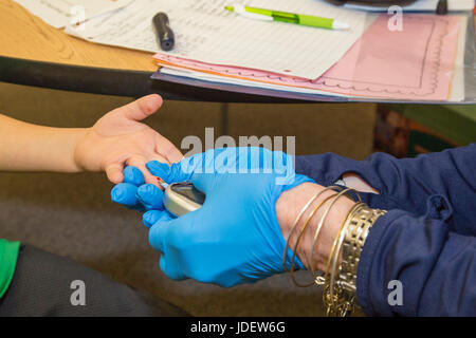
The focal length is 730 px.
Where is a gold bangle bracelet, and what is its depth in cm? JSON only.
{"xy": [332, 256], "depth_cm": 56.9}
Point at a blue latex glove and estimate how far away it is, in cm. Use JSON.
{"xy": [224, 216], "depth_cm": 59.1}
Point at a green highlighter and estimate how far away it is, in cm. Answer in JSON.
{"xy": [288, 17], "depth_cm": 76.8}
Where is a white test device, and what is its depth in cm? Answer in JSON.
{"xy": [182, 198], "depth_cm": 62.7}
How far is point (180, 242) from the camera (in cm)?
58.9
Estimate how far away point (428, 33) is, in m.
0.768
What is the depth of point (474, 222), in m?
0.640
